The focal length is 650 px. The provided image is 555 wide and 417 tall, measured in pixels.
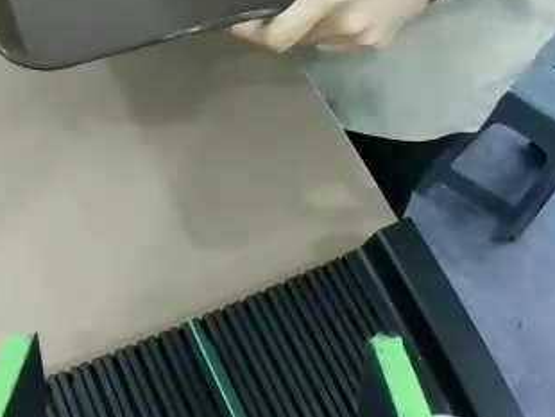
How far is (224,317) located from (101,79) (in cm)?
23.2

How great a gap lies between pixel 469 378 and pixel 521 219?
114.1 centimetres

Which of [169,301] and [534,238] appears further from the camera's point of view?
[534,238]

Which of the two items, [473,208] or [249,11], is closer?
[249,11]

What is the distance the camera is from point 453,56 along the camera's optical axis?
1.764 ft

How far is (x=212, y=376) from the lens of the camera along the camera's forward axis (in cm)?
40.5

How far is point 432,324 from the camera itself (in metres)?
0.42

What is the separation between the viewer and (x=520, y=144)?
164.2 centimetres

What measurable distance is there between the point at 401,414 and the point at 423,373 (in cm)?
32.9

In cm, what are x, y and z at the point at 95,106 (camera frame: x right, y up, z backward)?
(-14.8, 8.3, -50.4)

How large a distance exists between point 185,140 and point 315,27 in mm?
177

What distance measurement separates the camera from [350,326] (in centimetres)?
43.5

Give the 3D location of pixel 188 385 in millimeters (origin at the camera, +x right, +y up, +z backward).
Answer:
(-55, -115, -401)

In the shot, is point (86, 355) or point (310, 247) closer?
point (86, 355)

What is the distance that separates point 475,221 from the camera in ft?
5.12

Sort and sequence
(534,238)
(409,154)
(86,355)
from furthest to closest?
(534,238)
(409,154)
(86,355)

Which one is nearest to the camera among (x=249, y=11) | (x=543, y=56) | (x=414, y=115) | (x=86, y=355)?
(x=249, y=11)

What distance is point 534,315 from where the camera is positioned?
146.6 centimetres

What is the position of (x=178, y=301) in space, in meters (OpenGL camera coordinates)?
(-0.069, -0.066, -0.444)

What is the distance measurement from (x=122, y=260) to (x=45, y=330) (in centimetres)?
7.5

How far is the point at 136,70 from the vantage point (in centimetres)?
52.7

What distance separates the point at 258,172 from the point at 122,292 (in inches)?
5.60

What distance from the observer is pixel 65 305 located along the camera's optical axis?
16.88 inches
